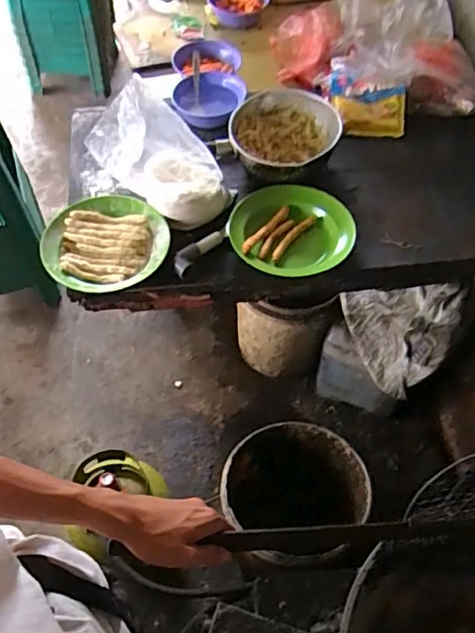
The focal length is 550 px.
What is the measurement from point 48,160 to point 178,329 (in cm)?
100.7

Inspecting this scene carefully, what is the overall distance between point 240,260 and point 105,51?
207.4 centimetres

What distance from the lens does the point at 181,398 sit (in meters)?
1.706

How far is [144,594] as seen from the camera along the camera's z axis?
1.329 metres

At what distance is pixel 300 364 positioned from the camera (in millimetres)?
1658

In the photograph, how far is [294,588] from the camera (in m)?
0.878

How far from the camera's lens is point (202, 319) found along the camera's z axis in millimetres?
1850

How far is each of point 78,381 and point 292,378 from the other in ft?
2.219

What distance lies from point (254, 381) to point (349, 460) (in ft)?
1.959

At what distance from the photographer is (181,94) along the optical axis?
1280 mm

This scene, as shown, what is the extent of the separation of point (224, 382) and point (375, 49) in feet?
3.220

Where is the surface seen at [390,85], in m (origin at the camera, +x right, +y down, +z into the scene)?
(0.302, -0.445, 1.195)

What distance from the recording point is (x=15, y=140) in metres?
2.480

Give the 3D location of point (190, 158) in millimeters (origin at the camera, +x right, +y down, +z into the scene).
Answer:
(-84, -262, 1009)

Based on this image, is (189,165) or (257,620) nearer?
(257,620)

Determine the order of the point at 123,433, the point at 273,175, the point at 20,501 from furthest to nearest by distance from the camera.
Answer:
the point at 123,433 > the point at 273,175 > the point at 20,501

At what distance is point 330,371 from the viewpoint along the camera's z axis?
1.585 metres

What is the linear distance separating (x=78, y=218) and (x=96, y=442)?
81.1cm

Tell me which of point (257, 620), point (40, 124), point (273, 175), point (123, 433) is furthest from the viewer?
point (40, 124)

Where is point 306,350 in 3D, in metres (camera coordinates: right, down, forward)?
(0.193, 0.113, 1.585)

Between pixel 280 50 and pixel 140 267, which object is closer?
pixel 140 267

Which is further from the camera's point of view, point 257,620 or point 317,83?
point 317,83

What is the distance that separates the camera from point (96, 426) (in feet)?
5.373
